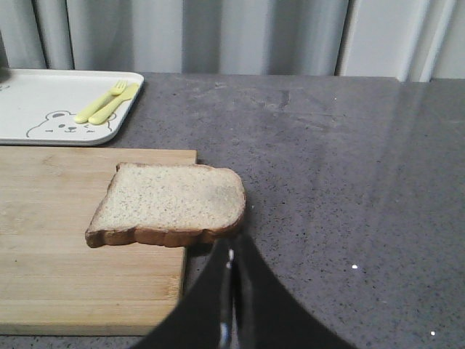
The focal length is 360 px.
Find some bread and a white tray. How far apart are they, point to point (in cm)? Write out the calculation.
Bread: at (165, 205), depth ≈ 33.6 cm
White tray: at (41, 99), depth ≈ 59.5 cm
Gap in the image plane ≈ 29.0 cm
Depth gap = 59.5 - 33.6 = 25.9 cm
Distance = √(gap in the image plane² + depth gap²) = √(29.0² + 25.9²) = 38.9 cm
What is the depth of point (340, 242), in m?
0.35
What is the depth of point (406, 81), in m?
0.74
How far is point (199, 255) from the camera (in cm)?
33.1
